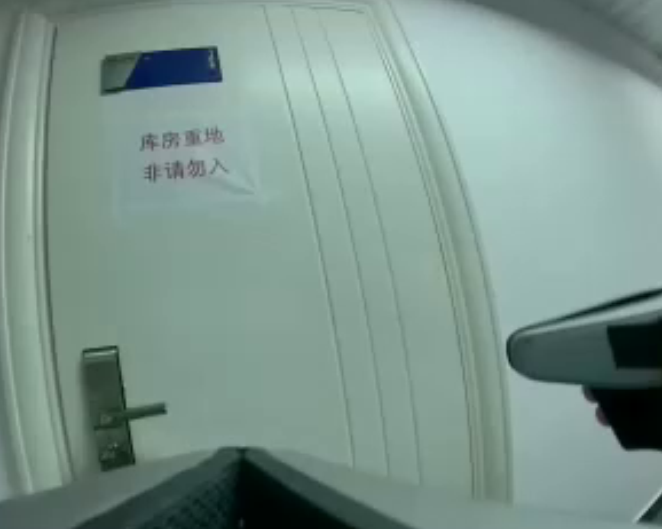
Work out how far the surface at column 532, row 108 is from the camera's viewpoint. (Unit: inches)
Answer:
41.4
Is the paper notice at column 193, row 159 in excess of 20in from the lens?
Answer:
yes
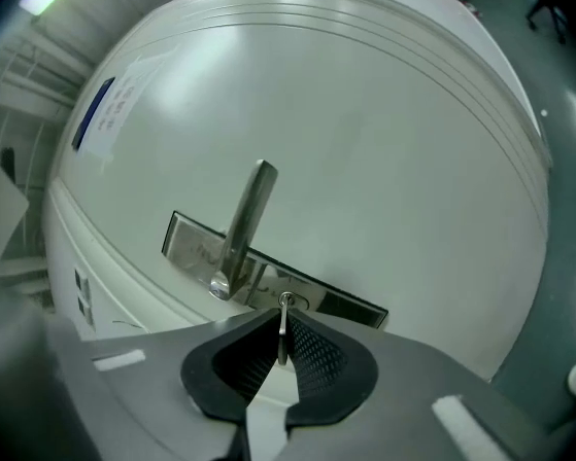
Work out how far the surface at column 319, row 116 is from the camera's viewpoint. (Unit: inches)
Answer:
7.1
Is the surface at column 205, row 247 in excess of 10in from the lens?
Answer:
no
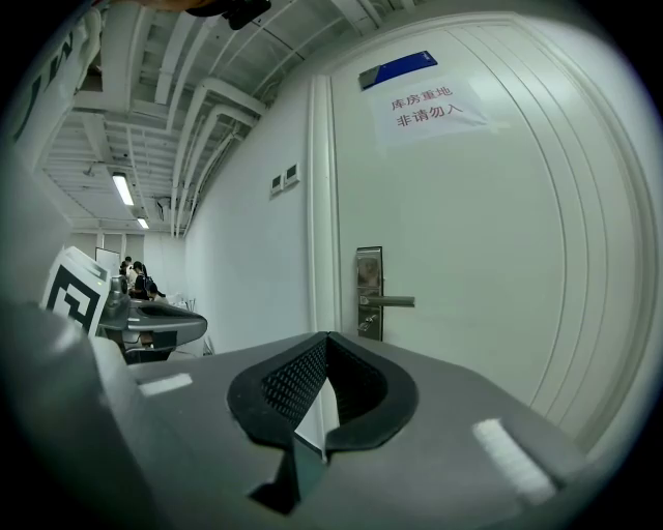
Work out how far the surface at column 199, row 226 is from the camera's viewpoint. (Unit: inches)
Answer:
78.0
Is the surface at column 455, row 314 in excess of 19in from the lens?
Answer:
no
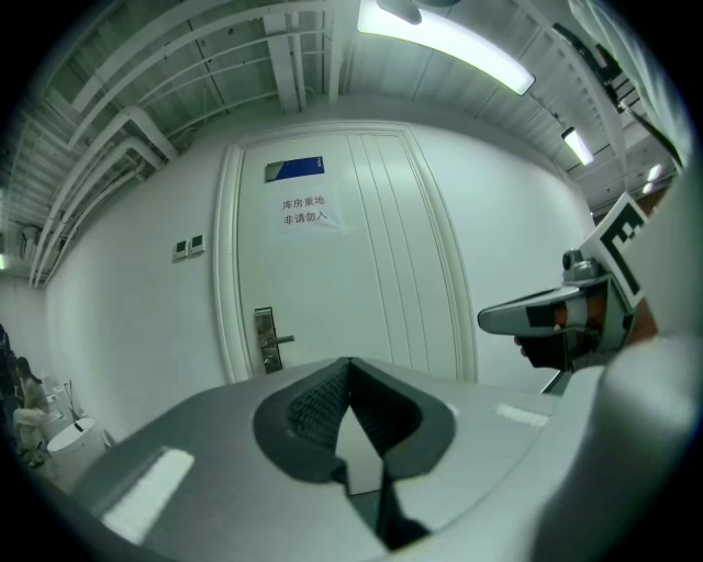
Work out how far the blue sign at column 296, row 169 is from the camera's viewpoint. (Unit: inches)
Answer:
26.3
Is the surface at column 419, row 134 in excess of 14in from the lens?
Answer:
yes
